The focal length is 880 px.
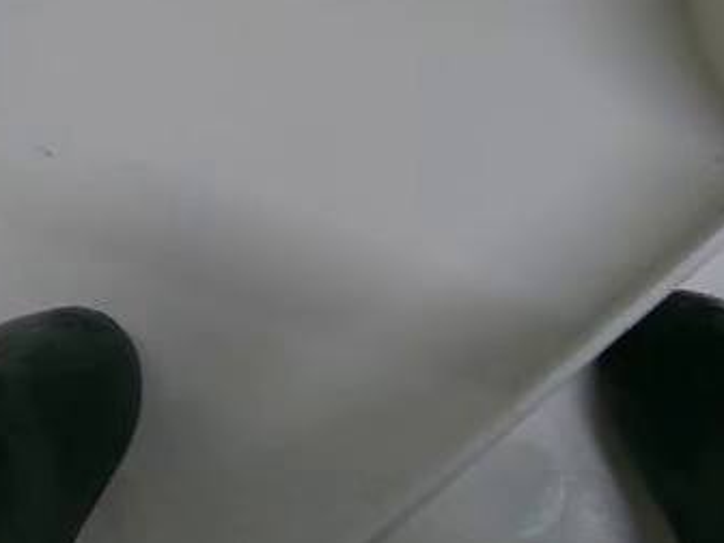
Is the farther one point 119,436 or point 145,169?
point 145,169

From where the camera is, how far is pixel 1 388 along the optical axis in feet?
0.229

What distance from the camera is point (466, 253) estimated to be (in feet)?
0.344

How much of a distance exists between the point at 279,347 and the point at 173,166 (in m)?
0.044

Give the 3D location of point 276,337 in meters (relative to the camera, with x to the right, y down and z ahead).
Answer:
(-0.010, 0.008, 0.102)

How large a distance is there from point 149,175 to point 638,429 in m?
0.078

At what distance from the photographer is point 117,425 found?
0.288ft

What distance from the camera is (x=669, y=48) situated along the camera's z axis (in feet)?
0.394

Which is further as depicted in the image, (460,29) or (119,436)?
(460,29)

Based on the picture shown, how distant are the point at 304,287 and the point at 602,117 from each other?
0.140 feet

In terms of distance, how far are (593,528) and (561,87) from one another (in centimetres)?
5.5

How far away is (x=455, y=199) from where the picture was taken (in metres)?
0.111

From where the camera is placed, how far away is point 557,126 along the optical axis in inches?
4.43

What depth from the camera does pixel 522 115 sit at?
115 mm

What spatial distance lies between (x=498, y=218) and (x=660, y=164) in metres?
0.020

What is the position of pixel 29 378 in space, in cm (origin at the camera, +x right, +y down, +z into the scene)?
(-2.9, 0.9, 7.5)

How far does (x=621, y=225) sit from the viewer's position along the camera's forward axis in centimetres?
10.2

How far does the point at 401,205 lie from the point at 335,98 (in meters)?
0.028

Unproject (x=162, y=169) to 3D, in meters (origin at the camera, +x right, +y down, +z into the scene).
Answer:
(-0.030, -0.016, 0.131)

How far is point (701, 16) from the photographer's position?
4.75 inches
